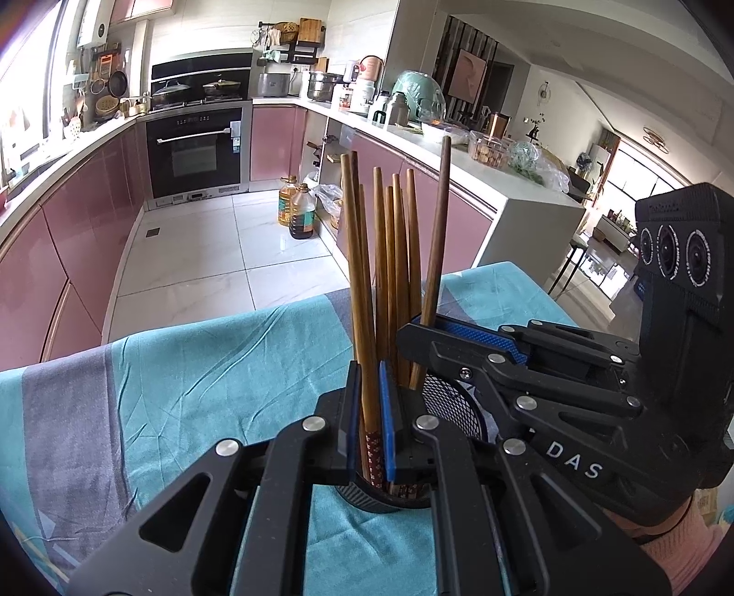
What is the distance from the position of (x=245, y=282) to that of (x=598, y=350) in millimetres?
1405

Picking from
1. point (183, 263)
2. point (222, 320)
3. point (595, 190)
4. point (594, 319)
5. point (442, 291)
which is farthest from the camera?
point (595, 190)

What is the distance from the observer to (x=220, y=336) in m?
0.242

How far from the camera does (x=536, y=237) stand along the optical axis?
27.87 inches

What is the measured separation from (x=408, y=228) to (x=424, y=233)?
0.683 metres

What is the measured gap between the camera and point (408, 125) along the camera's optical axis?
1.101m

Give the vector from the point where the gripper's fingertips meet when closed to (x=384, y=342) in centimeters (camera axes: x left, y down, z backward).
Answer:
(-0.8, -1.1, -1.3)

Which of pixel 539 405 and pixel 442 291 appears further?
pixel 442 291

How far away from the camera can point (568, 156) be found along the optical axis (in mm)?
4066

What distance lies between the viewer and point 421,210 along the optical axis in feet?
2.607

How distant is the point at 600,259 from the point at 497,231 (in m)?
4.030

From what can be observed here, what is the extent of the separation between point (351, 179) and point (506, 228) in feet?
1.936

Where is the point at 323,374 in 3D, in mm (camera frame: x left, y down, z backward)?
(42, 71, -247)

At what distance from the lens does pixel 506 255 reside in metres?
0.684

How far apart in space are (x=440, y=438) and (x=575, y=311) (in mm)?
2932

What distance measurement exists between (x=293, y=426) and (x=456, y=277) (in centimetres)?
35.8

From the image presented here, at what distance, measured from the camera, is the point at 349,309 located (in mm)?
299

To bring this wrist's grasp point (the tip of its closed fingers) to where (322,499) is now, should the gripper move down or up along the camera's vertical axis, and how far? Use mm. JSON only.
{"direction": "down", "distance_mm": 115}

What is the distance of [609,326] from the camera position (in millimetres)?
2241

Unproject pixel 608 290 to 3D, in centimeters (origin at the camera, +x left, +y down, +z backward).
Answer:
(-331.7, -7.6, -286.3)

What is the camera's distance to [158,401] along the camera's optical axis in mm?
183

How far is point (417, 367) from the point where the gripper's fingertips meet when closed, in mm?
30

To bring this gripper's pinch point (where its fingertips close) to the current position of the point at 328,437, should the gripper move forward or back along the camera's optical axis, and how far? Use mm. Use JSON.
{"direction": "back", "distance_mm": 55}

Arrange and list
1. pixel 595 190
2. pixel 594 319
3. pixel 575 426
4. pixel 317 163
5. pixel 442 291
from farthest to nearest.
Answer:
pixel 595 190
pixel 594 319
pixel 317 163
pixel 442 291
pixel 575 426

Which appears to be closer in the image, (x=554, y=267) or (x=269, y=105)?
(x=554, y=267)

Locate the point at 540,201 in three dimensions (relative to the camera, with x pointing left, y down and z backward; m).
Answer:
(-0.446, -0.247, -0.609)
